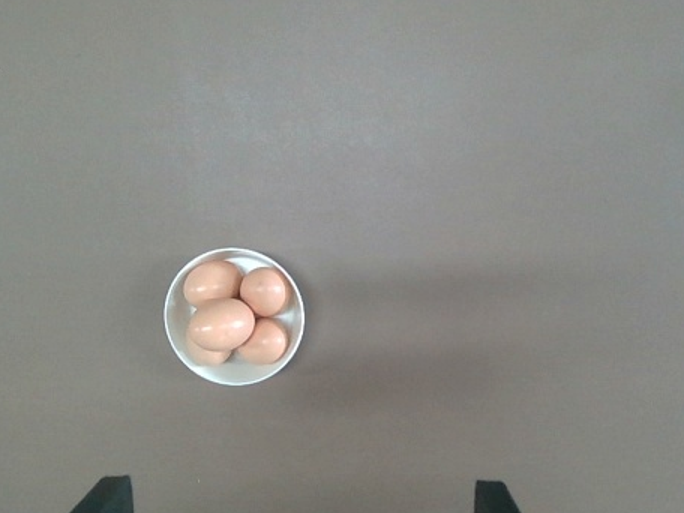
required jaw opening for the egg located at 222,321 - 5.6 centimetres
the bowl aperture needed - 11.9 centimetres
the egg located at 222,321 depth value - 47.0 centimetres
